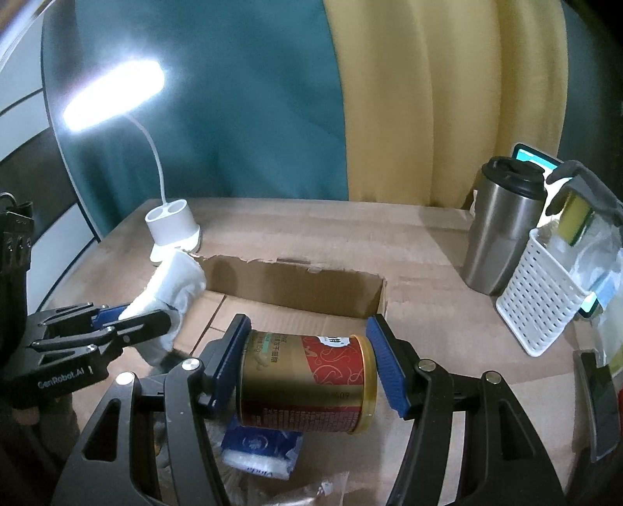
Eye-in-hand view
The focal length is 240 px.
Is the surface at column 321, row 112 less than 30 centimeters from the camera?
Nope.
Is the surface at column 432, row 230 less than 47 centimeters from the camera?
Yep.
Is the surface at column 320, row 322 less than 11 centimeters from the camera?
Nope.
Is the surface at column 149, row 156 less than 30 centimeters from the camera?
Nope.
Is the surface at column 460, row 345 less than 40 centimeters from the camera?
Yep.
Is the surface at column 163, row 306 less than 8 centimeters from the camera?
Nope.
